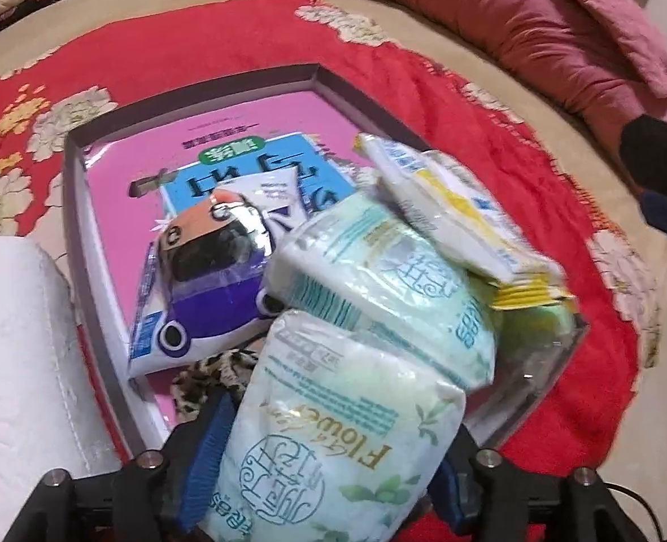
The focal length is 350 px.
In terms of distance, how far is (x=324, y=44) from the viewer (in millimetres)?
381

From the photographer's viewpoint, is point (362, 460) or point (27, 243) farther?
point (27, 243)

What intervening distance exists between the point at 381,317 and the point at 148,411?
11.4cm

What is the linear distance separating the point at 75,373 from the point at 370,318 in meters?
0.117

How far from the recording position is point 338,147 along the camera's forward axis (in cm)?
24.9

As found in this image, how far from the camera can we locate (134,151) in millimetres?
215

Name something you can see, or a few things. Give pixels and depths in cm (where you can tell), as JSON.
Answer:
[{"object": "car-printed pack", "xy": [207, 267], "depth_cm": 12.4}, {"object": "leopard-print cloth", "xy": [201, 380]}, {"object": "dark-walled tray", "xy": [191, 92], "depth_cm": 23.6}]

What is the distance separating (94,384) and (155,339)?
0.049 metres

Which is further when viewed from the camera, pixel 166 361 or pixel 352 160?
pixel 352 160

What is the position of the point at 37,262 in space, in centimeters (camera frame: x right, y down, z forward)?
(-13.0, -0.7, 11.2)

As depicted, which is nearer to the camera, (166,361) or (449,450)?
(449,450)

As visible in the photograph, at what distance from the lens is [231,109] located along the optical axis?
0.842 ft

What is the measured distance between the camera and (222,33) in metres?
0.375

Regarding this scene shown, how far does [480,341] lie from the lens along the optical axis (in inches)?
3.73

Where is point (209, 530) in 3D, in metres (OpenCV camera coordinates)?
(-0.035, 0.073, 0.073)

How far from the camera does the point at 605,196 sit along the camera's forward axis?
309 millimetres

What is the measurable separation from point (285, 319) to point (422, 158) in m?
0.112

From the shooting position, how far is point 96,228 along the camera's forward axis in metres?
0.178
